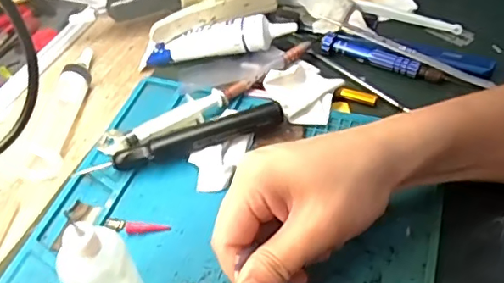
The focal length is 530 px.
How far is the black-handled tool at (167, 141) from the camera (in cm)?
37.8
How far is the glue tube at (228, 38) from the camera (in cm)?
45.1
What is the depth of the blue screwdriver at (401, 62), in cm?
43.0
